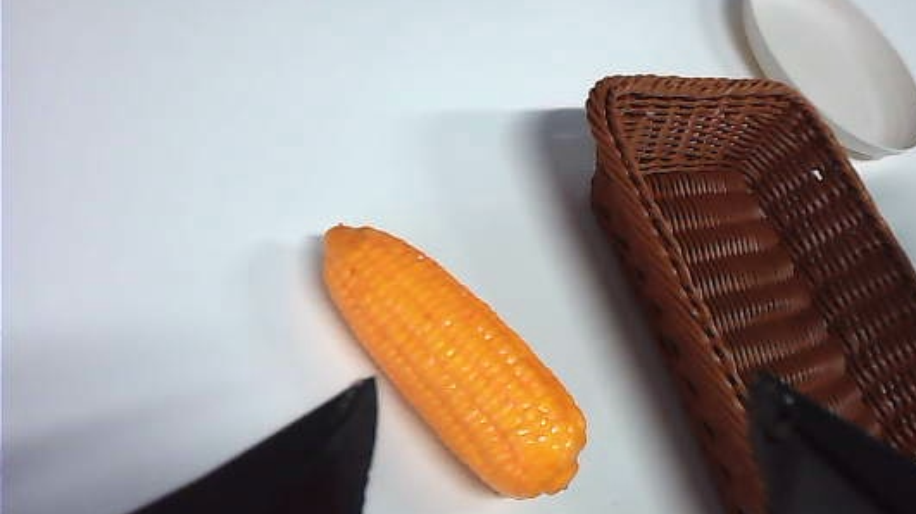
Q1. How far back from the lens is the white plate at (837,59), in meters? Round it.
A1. 0.71 meters

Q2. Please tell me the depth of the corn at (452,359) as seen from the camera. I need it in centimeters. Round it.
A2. 30 centimeters

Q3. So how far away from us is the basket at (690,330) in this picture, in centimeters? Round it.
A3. 35 centimeters

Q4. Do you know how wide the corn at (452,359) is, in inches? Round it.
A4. 2 inches

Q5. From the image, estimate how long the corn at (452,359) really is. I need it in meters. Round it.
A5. 0.14 meters

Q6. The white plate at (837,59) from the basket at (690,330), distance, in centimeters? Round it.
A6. 46 centimeters

